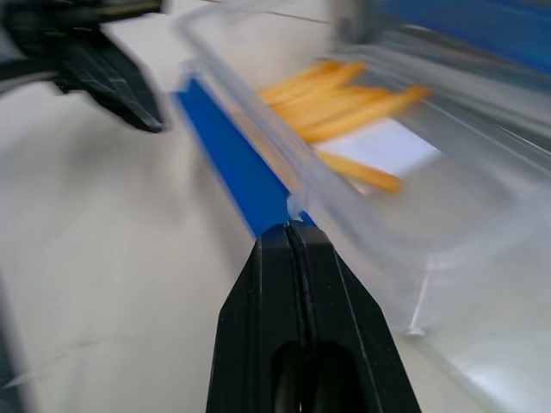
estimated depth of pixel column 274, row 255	7.2 cm
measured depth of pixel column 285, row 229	8.6 cm
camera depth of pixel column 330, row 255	7.4 cm
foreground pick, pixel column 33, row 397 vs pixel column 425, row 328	pixel column 425, row 328
